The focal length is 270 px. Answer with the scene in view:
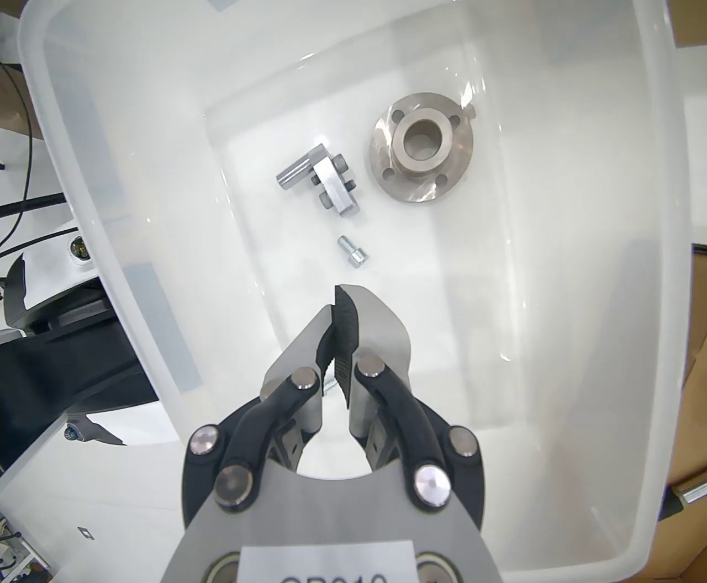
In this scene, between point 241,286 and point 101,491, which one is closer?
point 241,286

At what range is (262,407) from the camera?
75 millimetres

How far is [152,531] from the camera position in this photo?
1.062 meters

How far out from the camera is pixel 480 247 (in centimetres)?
16.6

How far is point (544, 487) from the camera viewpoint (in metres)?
0.205

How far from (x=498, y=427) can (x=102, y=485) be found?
1.557 metres

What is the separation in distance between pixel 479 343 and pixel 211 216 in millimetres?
215

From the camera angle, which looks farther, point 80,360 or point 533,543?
point 80,360

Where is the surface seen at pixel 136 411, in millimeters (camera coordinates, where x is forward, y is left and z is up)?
(596, 473, -275)

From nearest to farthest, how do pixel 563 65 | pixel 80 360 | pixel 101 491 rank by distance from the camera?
pixel 563 65, pixel 80 360, pixel 101 491

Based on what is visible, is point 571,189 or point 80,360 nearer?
point 571,189

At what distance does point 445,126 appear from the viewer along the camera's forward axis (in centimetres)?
13.6

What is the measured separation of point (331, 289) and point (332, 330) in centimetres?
8.3

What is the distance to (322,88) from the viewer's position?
0.158 metres

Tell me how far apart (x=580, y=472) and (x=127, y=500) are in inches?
60.15

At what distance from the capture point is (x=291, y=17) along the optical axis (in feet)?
0.491

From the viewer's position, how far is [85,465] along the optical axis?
1.016 meters

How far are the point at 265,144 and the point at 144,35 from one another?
0.409ft

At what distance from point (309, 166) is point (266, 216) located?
0.163ft

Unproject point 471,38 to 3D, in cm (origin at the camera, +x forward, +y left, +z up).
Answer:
(13.5, -7.3, 14.1)

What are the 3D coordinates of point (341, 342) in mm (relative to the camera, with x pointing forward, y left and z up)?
(112, 1, -22)

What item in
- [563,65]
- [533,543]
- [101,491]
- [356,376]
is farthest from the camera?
[101,491]

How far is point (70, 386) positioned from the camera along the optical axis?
0.518 m
